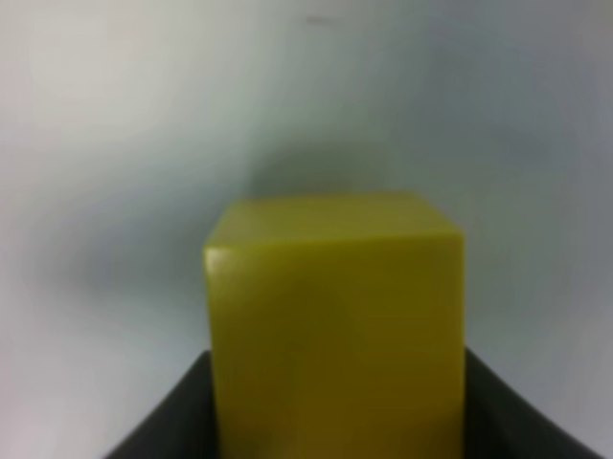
(1) How far away does the surface at 177,187 sit from the point where this was shot?
A: 2.2 centimeters
B: 3.9 centimeters
C: 11.9 centimeters
D: 6.8 centimeters
Solution: C
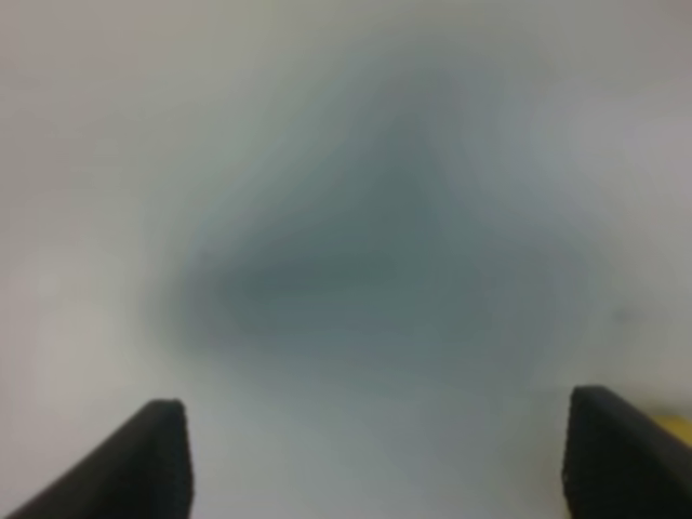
(2) How far away does the surface at 15,503 sit from the point where this was shot?
A: 38.3 centimeters
B: 20.0 centimeters
Solution: B
